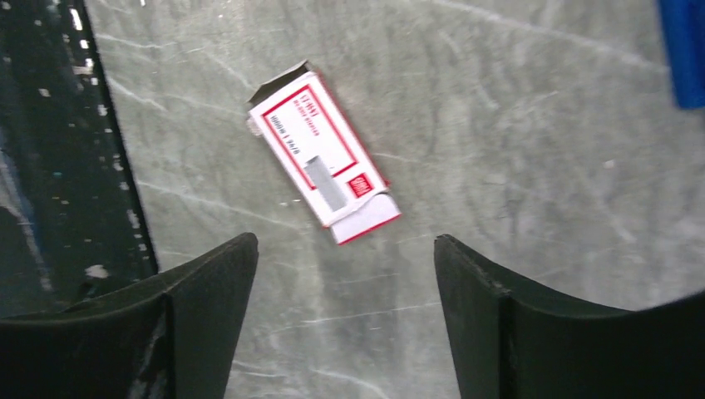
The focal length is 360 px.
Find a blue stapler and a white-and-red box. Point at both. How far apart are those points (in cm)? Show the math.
Blue stapler: pixel (679, 41), depth ≈ 16.0 cm
White-and-red box: pixel (299, 120), depth ≈ 16.5 cm
Gap across the image ≈ 17.4 cm
Depth gap = 16.5 - 16.0 = 0.5 cm
Distance = √(gap across the image² + depth gap²) = √(17.4² + 0.5²) = 17.4 cm
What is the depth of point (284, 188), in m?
0.193
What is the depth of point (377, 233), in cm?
19.8
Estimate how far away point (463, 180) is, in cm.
18.8
